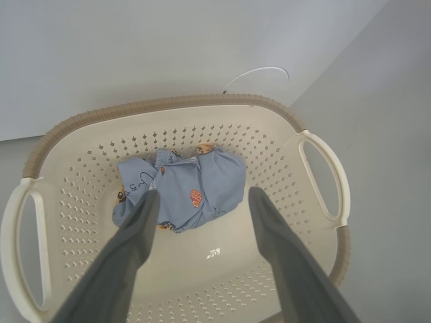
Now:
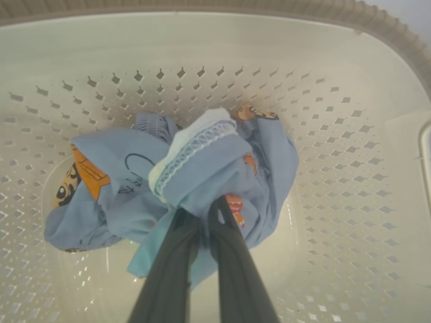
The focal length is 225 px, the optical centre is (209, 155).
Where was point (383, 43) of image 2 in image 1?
[267, 109]
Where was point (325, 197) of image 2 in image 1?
[272, 195]
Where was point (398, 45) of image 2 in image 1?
[273, 109]
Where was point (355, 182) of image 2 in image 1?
[282, 180]
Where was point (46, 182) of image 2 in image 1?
[105, 195]
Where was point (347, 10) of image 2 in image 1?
[245, 98]
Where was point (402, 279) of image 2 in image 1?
[311, 230]
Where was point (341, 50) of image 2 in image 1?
[250, 113]
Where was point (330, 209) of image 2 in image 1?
[276, 202]
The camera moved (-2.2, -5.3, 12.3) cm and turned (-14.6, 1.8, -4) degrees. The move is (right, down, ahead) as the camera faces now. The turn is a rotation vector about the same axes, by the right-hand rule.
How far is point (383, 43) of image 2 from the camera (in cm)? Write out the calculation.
Same point in image 1: (267, 109)
Lens distortion: too large to triangulate
Depth by eye ~ 10.4 cm
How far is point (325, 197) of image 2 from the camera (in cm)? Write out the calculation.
Same point in image 1: (272, 195)
Lens distortion: small
With the camera's turn undone = (272, 195) rotated by (14.6, -1.8, 4) degrees = (263, 141)
Disparity in x = 263 - 325 = -62 px
Pixels from centre = 263 - 209 = 54 px
Depth = (focal length * move right - pixels from centre * move ahead) / disparity = (225 * (-2.2) - 54 * 12.3) / (-62) = (-495 - 664.2) / (-62) = -1159.2 / (-62) = 18.7 cm
